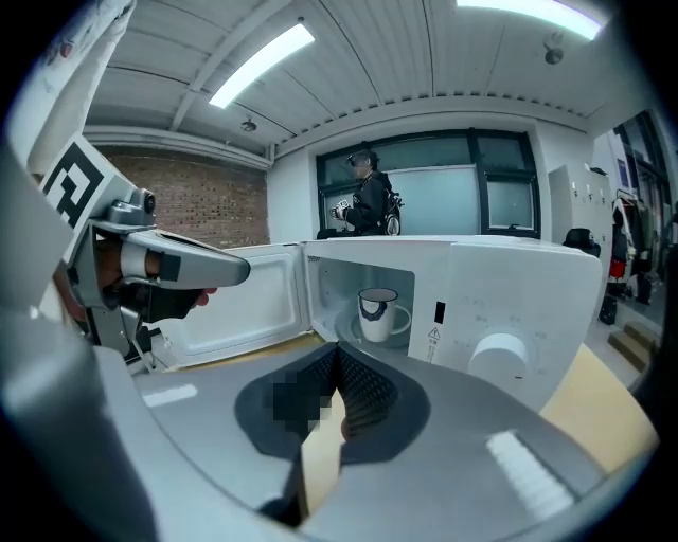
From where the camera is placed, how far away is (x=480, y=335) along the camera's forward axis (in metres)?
0.082

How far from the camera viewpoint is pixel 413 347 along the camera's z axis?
0.167 metres

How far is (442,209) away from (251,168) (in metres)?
3.236

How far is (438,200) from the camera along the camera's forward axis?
71.88 inches

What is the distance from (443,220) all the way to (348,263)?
200.7cm

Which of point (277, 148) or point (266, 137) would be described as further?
point (277, 148)

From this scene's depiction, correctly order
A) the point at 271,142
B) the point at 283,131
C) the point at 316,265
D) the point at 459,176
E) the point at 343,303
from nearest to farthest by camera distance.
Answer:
the point at 316,265 → the point at 343,303 → the point at 459,176 → the point at 283,131 → the point at 271,142

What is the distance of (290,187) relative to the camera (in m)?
2.597

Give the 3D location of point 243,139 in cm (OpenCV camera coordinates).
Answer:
(-155.6, -207.6, 191.6)

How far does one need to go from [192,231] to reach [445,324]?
2.897m

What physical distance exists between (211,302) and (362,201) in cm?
109.1

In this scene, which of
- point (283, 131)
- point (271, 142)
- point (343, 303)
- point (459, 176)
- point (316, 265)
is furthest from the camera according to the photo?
point (271, 142)

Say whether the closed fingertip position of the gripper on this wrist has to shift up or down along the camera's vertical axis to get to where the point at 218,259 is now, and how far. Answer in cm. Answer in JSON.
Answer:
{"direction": "up", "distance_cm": 5.9}

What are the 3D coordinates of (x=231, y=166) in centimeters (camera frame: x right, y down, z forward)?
(-184.6, -173.2, 214.2)

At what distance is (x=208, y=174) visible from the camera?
1846 millimetres

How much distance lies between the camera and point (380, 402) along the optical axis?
65 mm

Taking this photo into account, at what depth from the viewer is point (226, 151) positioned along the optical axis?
69.22 inches

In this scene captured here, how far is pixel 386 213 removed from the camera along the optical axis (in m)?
1.127

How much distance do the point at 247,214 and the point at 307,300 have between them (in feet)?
9.698

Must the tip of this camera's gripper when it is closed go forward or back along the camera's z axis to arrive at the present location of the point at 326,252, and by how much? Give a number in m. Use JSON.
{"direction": "forward", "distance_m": 0.194}

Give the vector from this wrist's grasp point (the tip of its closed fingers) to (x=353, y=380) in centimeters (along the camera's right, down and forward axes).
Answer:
(1.5, 1.5, -2.1)

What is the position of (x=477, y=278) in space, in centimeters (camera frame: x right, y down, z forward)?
(8.6, 0.6, 8.3)

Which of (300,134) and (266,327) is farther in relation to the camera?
(300,134)

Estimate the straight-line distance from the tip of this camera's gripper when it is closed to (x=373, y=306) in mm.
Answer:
179

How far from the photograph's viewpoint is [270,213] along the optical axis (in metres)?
2.959

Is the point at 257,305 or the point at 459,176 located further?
the point at 459,176

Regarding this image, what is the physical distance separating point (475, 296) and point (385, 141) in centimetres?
272.9
